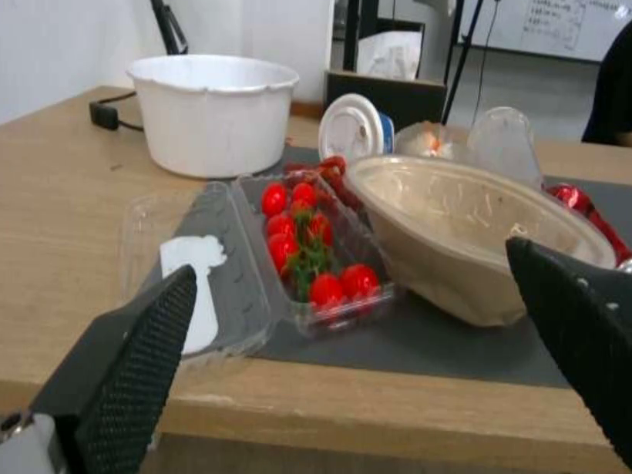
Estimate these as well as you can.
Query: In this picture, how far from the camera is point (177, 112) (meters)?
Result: 0.421 meters.
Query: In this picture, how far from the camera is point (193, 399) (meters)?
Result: 0.217 meters.
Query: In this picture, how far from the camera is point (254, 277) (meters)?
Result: 0.274 meters.
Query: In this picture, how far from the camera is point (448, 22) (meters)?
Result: 2.426 meters.
